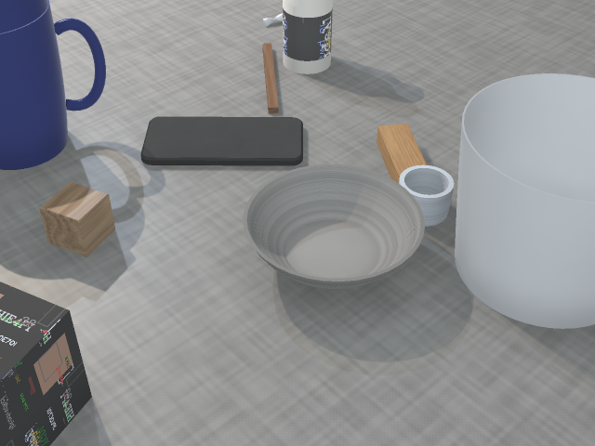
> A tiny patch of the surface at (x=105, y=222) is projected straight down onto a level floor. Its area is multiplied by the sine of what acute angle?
Around 0 degrees
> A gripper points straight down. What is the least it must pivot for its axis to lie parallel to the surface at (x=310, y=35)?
Around 0 degrees
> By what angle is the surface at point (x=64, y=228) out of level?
Around 90 degrees
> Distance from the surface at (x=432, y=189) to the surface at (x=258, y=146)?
Around 6.3 inches
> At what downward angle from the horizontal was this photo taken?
Around 40 degrees
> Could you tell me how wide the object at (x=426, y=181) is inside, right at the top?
Around 1.4 inches
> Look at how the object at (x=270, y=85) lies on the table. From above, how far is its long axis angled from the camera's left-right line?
Around 86 degrees
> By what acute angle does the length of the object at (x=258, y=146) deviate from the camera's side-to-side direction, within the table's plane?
Around 0 degrees
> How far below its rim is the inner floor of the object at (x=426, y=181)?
Around 1.1 inches
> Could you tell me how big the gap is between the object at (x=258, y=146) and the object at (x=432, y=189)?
Around 3.8 inches
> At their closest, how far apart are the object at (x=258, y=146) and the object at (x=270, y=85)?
Around 0.7 inches
